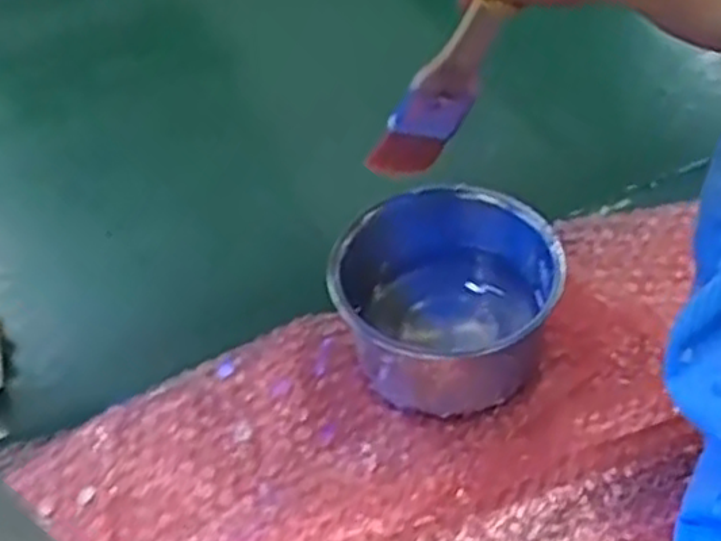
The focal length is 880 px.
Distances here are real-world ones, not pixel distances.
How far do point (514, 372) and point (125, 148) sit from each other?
0.36 metres

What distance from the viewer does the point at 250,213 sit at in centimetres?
65.7

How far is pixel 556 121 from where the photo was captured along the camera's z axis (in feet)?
2.21

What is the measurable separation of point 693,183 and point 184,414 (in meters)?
0.36

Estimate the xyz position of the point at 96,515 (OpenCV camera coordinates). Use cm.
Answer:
(-13.1, 12.4, 45.5)

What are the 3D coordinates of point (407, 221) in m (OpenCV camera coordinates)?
(0.028, -0.028, 0.512)

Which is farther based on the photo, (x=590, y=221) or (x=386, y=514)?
(x=590, y=221)

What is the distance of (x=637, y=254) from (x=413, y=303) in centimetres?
15.5

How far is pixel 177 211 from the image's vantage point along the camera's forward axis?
2.174 ft

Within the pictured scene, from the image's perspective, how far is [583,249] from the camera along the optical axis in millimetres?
554

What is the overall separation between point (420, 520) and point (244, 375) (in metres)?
0.13

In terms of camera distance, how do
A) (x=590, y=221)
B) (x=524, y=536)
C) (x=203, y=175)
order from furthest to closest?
(x=203, y=175)
(x=590, y=221)
(x=524, y=536)

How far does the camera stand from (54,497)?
1.524ft

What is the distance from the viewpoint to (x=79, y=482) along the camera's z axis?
18.46 inches

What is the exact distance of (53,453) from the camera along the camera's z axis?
1.596 ft

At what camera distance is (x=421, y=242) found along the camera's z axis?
0.52m

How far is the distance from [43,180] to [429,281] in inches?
12.54

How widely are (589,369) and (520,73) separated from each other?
269 mm

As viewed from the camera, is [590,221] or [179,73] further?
[179,73]

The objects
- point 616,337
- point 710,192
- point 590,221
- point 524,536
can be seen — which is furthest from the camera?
point 590,221

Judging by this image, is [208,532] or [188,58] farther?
[188,58]

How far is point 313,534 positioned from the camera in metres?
0.43

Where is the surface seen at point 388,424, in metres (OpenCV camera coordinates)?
(0.016, 0.084, 0.479)
